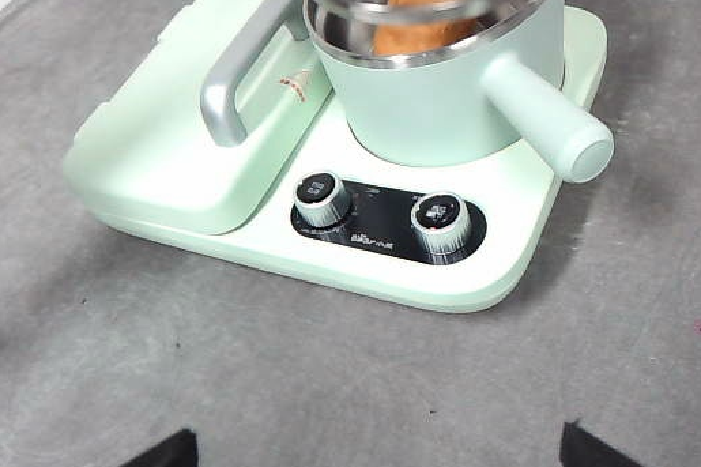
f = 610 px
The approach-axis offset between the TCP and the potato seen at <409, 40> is 0.263 meters.
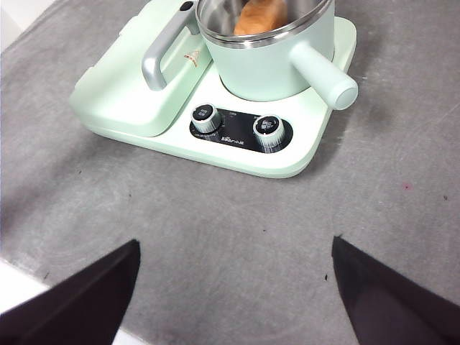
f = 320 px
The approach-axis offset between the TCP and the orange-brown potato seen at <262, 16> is 0.288 meters.
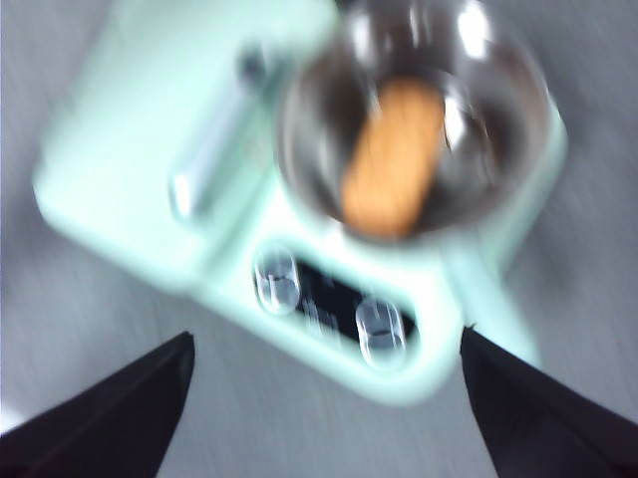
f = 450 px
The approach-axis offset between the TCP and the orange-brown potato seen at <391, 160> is 0.149 meters.
